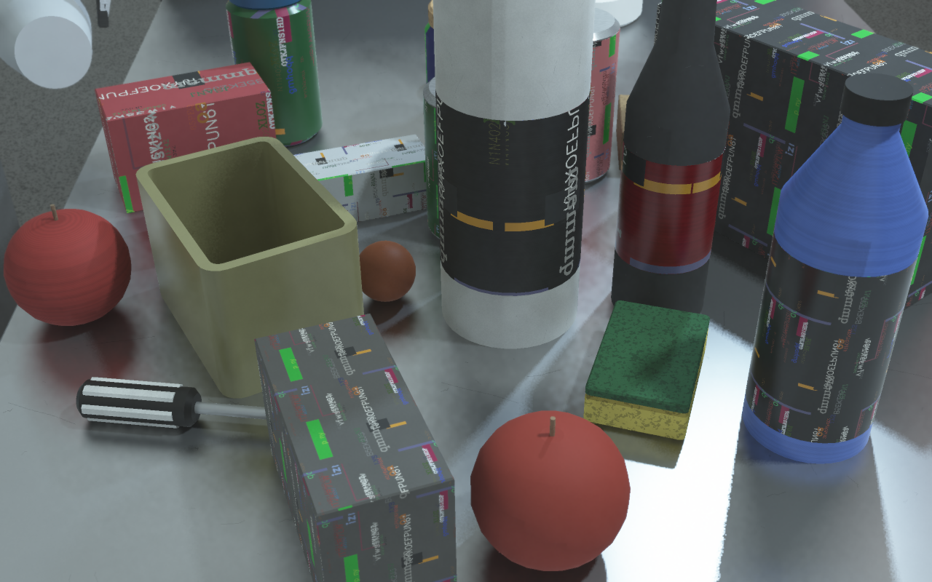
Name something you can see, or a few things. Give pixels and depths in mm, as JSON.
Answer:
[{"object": "cup", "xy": [46, 40], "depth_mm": 839}, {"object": "bottle", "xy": [837, 281], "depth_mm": 524}]

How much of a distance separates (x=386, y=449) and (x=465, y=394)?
15.8 centimetres

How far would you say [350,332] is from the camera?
0.557 metres

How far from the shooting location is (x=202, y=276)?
1.948 feet

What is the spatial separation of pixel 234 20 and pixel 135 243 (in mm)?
194

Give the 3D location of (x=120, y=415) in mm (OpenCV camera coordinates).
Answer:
(-193, 70, 609)

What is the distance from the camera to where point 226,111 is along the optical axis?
0.804m

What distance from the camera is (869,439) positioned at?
1.984 feet

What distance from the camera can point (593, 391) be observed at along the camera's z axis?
60.3cm

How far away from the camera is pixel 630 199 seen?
0.656m

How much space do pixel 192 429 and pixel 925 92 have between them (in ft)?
1.511

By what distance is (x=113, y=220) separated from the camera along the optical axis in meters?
0.807

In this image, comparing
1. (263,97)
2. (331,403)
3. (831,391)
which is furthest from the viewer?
(263,97)

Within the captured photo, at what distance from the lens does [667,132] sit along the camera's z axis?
24.28 inches

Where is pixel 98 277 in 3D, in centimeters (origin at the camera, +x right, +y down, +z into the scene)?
(-22.4, -0.8, 66.7)

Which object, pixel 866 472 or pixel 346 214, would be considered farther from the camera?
pixel 346 214

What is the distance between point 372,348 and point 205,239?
0.231 m

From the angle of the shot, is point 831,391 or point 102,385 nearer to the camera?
point 831,391
